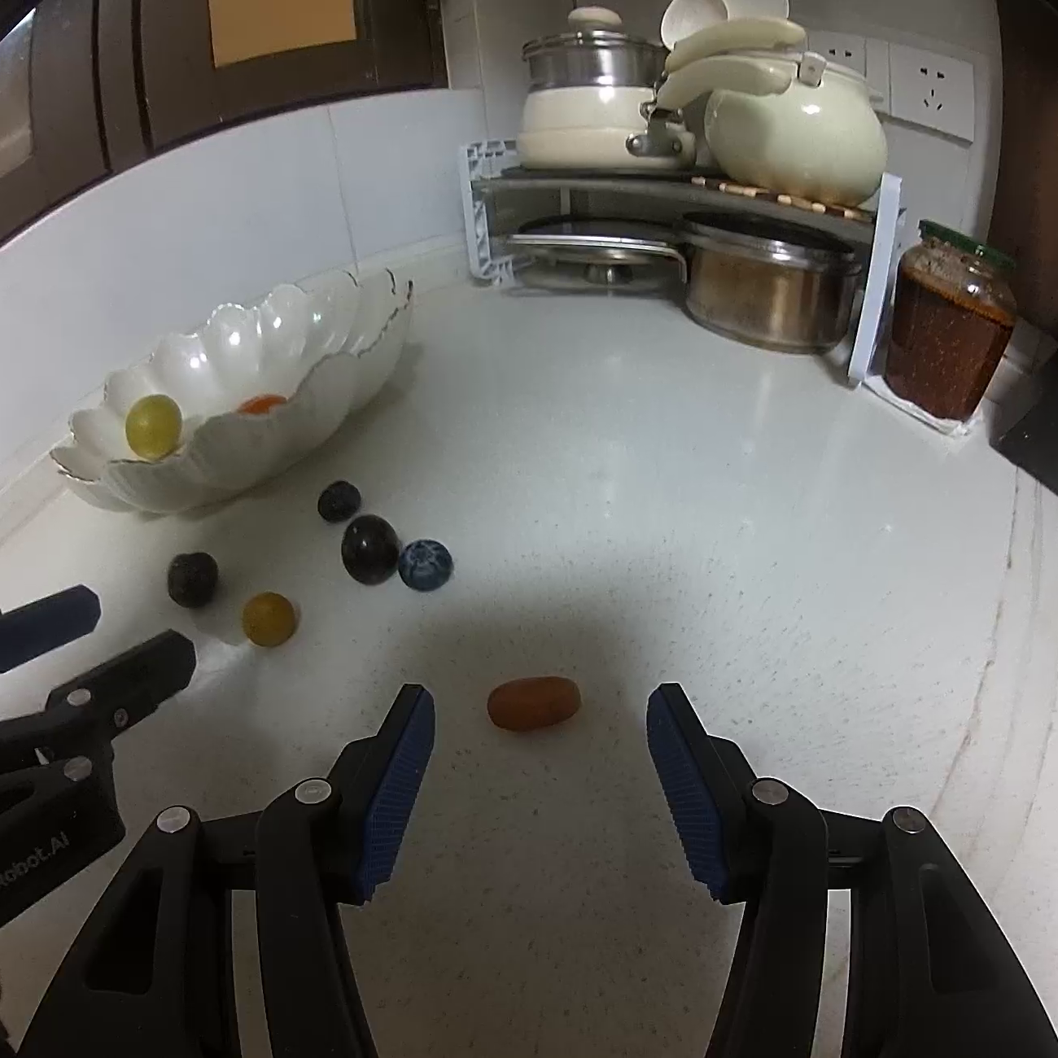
From the camera's point of view, which is nearer: the oblong red fruit or the white scalloped bowl?
the oblong red fruit
Distance from the white scalloped bowl at (249, 464) to the oblong red fruit at (533, 704)? (in inches) A rough figure will do. Say it as you would aloud.
seven inches
